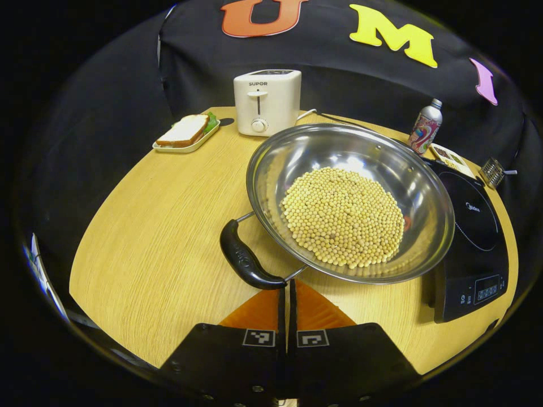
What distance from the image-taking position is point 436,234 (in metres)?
0.14

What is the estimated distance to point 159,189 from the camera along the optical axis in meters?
0.28

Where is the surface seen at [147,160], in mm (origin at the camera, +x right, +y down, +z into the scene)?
(-292, -114, 340)

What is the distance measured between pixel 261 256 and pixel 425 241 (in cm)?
19.7

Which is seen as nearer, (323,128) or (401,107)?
(323,128)

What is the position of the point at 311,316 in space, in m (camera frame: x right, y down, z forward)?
(0.021, 0.076, 0.085)

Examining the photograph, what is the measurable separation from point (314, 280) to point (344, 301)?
4.4 centimetres

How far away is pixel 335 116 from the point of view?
45.8 cm

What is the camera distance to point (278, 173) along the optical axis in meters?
0.24

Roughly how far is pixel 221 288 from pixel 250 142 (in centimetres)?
30.9

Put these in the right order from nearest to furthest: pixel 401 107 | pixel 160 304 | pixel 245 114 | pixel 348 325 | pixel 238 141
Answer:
pixel 348 325
pixel 160 304
pixel 245 114
pixel 238 141
pixel 401 107

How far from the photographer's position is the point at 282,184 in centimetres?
24.2

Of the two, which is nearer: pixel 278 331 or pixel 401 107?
pixel 278 331

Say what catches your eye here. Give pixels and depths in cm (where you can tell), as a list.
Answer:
- cooktop (472, 237)
- table (147, 249): 20.3 cm
- soybeans (344, 216): 21.5 cm

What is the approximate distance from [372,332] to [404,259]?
0.455ft

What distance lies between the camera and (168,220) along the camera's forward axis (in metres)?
0.23

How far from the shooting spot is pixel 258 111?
30.5 cm

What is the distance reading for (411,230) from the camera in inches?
7.23
